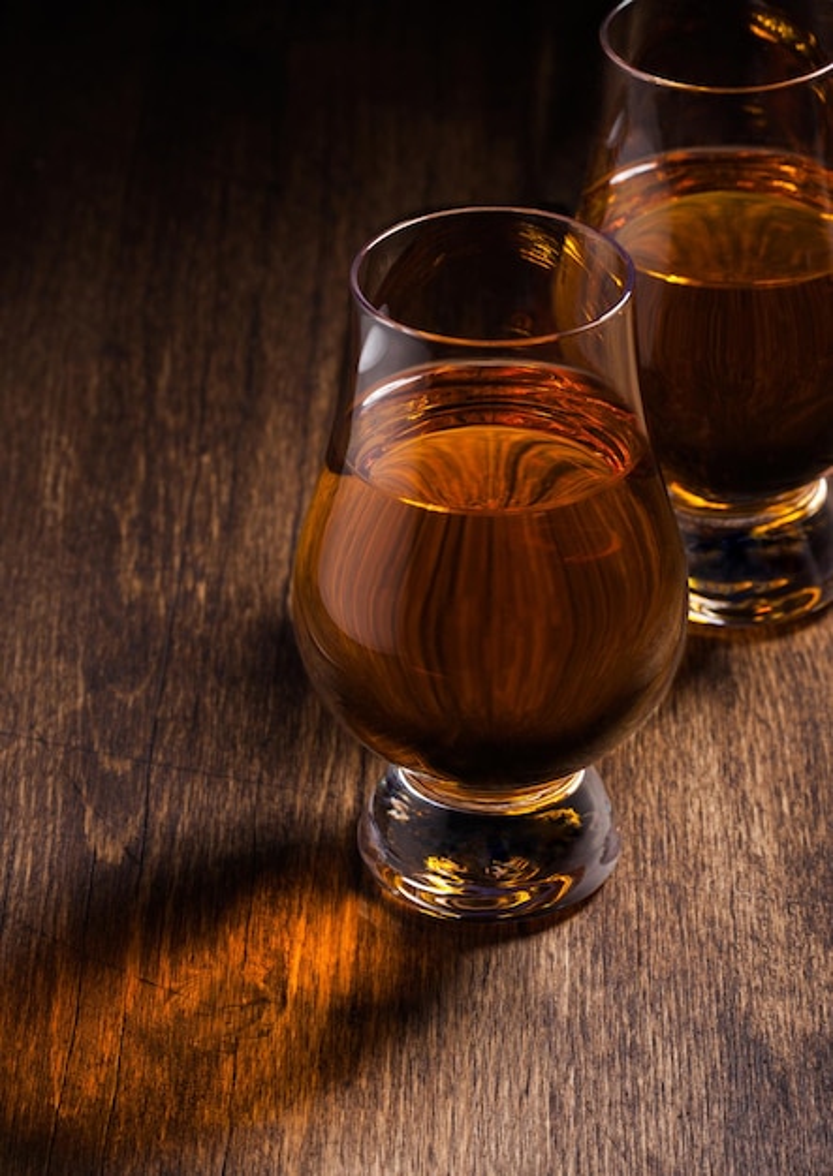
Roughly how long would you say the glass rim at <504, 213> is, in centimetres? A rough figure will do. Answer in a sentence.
The estimate for the length of the glass rim at <504, 213> is 5 centimetres.
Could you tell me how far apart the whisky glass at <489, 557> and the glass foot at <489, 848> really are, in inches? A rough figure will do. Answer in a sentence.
distance from the whisky glass at <489, 557> to the glass foot at <489, 848> is roughly 3 inches
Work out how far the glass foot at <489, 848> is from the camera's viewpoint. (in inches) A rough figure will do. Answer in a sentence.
The glass foot at <489, 848> is at a depth of 21 inches.
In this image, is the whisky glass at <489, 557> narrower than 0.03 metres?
No.
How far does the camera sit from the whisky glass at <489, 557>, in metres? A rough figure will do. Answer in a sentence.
The whisky glass at <489, 557> sits 0.49 metres from the camera.
